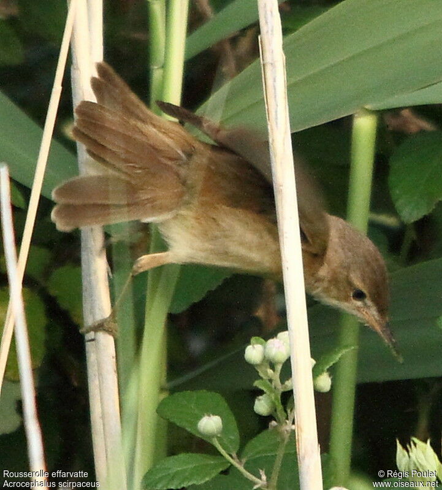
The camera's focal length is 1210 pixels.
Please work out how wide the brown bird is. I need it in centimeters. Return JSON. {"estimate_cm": 4.1}
